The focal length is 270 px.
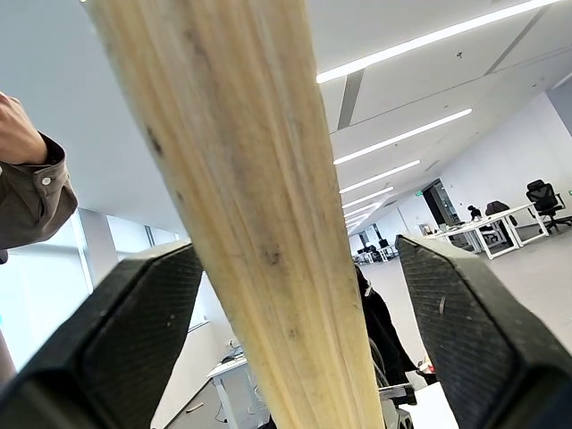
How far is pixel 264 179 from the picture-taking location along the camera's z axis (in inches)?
2.56

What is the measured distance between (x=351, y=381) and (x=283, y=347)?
0.095 feet

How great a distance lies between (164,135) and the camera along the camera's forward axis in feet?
0.197

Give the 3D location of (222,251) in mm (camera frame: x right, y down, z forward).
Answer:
(-20, 6, 71)

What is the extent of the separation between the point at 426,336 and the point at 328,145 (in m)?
0.064

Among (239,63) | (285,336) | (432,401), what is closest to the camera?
(239,63)

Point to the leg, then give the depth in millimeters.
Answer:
(250, 223), 70 millimeters

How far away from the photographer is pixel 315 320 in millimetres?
83

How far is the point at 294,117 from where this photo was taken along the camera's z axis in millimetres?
62

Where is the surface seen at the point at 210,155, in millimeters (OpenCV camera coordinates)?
(-20, -16, 61)

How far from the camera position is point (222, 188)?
6.4 centimetres

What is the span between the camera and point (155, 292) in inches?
2.75

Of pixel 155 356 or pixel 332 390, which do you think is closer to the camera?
pixel 155 356

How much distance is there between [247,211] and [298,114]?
26mm

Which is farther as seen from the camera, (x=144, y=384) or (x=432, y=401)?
(x=432, y=401)

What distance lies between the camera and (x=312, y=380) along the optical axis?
0.089 meters

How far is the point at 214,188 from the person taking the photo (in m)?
0.064

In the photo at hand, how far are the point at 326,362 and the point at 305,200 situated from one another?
5.4cm
